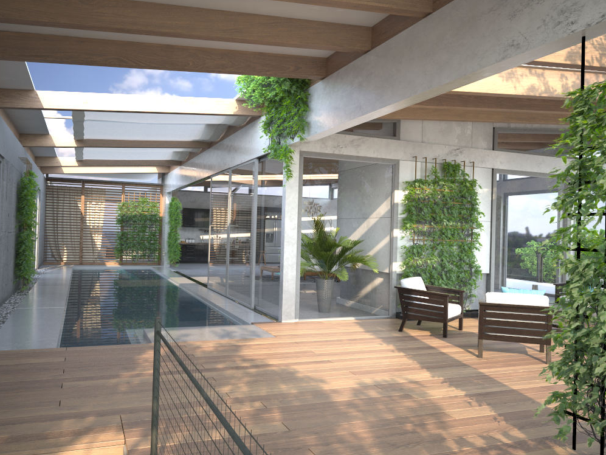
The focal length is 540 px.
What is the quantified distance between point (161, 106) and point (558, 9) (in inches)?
260

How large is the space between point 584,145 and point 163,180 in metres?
18.6

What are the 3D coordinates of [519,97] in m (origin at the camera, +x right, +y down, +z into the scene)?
(2.91, -1.76, 7.26)

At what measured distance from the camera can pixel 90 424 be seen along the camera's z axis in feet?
12.3

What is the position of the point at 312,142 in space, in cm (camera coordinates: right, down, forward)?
(14, -134, 842)

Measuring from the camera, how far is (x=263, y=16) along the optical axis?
5.48 m

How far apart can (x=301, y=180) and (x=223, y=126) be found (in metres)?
3.96

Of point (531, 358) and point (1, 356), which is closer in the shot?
point (1, 356)

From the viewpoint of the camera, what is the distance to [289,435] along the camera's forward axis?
12.0 ft

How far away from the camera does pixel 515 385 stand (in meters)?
5.09

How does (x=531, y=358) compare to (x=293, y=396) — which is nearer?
(x=293, y=396)

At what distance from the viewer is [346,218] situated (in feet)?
28.6

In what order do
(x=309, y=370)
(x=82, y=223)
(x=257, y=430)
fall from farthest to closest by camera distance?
(x=82, y=223)
(x=309, y=370)
(x=257, y=430)

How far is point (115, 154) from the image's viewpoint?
601 inches

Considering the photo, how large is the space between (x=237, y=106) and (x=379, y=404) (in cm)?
628

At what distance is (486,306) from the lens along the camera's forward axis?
6.18 metres

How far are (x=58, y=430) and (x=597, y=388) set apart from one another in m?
3.48

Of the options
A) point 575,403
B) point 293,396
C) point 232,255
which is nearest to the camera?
point 575,403

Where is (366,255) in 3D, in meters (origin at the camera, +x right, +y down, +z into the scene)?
(1.05, 0.45, 8.86)

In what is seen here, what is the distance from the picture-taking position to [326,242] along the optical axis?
28.2ft

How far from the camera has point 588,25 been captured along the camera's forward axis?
3.35 meters

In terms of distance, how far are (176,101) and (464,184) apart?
5.07m

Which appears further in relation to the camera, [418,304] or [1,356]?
[418,304]
